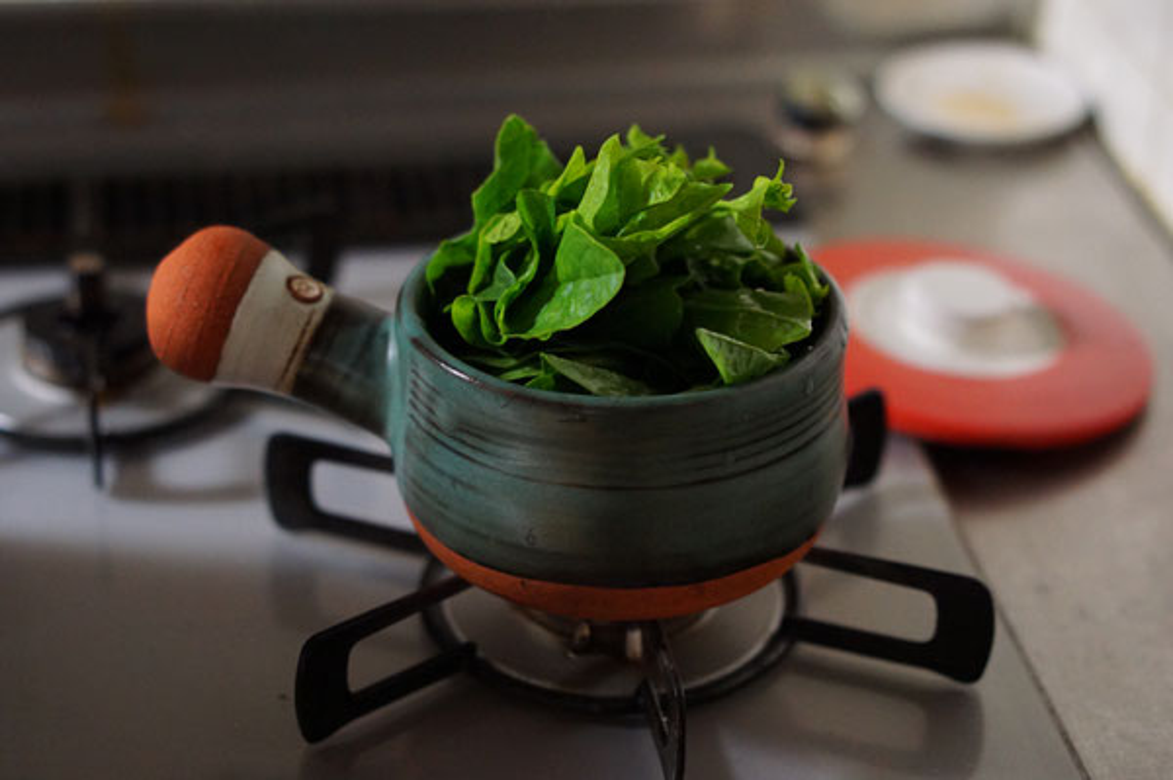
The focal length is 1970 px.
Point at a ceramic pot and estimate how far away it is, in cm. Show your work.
Position in the image: (528, 444)
Edge pixels: (147, 309), (816, 532)
Size in the image = √((816 − 147)² + (532 − 309)²) = 705 px
Real size ≈ 25.4 cm
Distance = focal length × real size ÷ size in the image = 1970 × 25.4 ÷ 705 = 71.0 cm
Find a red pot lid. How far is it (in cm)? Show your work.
Position in the image: (999, 401)
Edge pixels: (816, 257), (1144, 401)
Size in the image = √((1144 − 816)² + (401 − 257)²) = 358 px
Real size ≈ 17.8 cm
Distance = focal length × real size ÷ size in the image = 1970 × 17.8 ÷ 358 = 97.9 cm
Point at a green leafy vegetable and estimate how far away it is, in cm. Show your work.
Position in the image: (622, 272)
Edge pixels: (431, 257), (825, 284)
Size in the image = √((825 − 431)² + (284 − 257)²) = 395 px
Real size ≈ 14.4 cm
Distance = focal length × real size ÷ size in the image = 1970 × 14.4 ÷ 395 = 71.8 cm
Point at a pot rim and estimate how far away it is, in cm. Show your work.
Position in the image: (610, 401)
Edge pixels: (415, 343), (845, 343)
Size in the image = 845 − 415 = 430 px
Real size ≈ 15.5 cm
Distance = focal length × real size ÷ size in the image = 1970 × 15.5 ÷ 430 = 71.0 cm
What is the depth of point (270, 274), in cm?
75.2
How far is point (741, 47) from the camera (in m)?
1.377
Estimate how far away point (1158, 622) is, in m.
0.848
